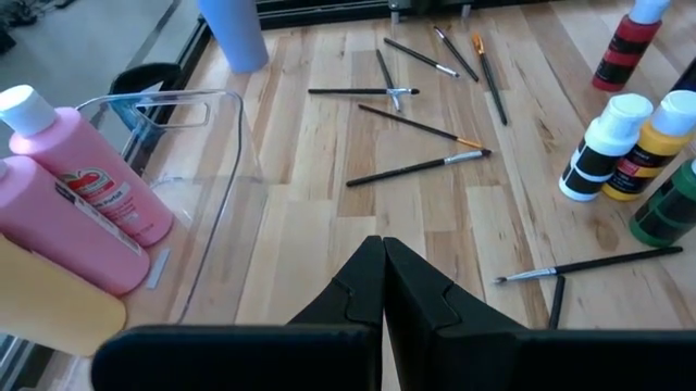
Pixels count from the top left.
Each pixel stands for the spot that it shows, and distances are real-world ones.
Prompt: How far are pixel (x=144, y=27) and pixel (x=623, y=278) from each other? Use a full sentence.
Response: A straight line from pixel (x=144, y=27) to pixel (x=623, y=278) would be 326.9 cm long.

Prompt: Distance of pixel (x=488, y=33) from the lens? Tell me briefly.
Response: The camera depth at pixel (x=488, y=33) is 50.0 cm.

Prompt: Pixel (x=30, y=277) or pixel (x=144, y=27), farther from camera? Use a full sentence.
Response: In terms of distance to the camera, between pixel (x=30, y=277) and pixel (x=144, y=27) the larger belongs to pixel (x=144, y=27).

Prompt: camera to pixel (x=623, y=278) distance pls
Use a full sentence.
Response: In this image, the depth of pixel (x=623, y=278) is roughly 27.5 cm.

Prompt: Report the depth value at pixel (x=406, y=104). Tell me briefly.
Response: The distance from the camera to pixel (x=406, y=104) is 42.9 cm.

